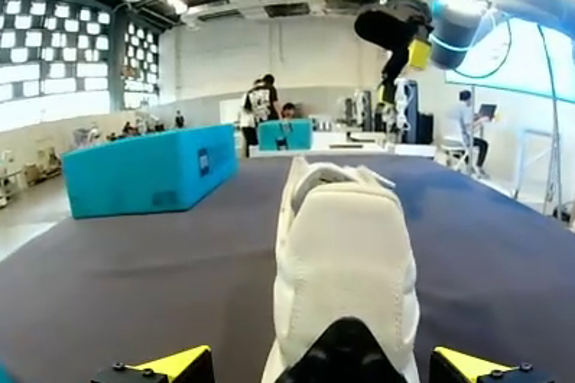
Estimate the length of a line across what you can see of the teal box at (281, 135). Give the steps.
Actual span ≈ 28.6 cm
Edges: (259, 135), (311, 135)
Span in the image = 311 − 259 = 52 px
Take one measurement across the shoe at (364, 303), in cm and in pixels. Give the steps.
Actual span ≈ 6.1 cm
Edges: (274, 293), (418, 309)
Span in the image = √((418 − 274)² + (309 − 293)²) = 145 px
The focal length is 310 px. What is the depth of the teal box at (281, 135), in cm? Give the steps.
Depth = focal length × actual span ÷ span in the image = 310 × 28.6 ÷ 52 = 170.5 cm
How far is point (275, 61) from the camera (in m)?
5.985
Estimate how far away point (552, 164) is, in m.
2.472
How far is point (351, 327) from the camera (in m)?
0.111
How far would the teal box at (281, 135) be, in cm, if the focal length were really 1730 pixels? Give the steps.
Depth = focal length × actual span ÷ span in the image = 1730 × 28.6 ÷ 52 = 951.5 cm
